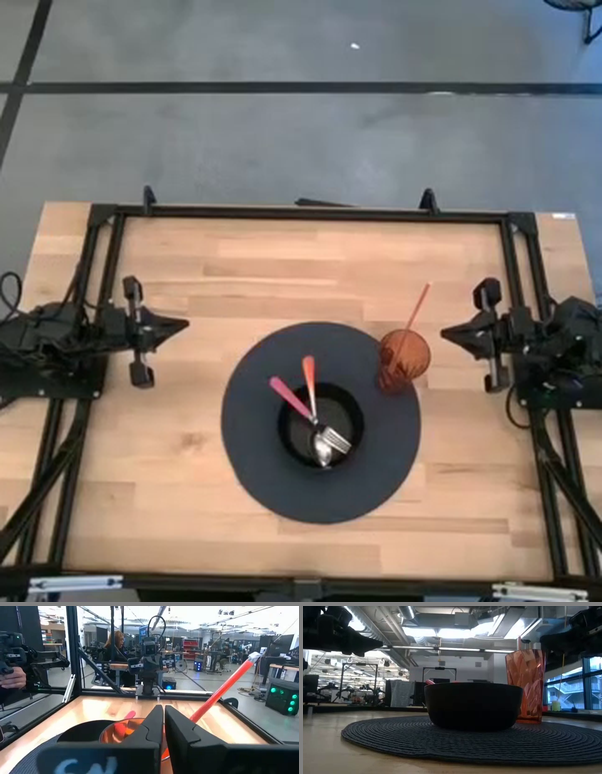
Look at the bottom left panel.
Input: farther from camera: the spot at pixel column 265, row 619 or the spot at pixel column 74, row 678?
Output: the spot at pixel column 265, row 619
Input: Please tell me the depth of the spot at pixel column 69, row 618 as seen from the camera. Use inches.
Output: 26.7in
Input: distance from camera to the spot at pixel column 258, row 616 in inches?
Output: 172.8in
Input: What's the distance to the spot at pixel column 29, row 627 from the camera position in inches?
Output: 98.7in
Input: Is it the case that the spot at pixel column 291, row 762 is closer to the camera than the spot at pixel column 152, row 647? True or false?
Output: true
